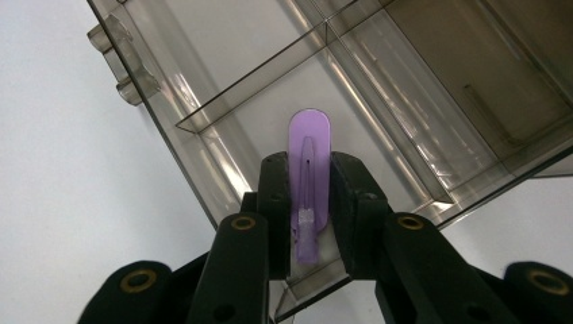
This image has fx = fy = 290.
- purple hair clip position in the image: [310, 161]
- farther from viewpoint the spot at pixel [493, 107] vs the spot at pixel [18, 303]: the spot at pixel [18, 303]
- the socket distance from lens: socket not found
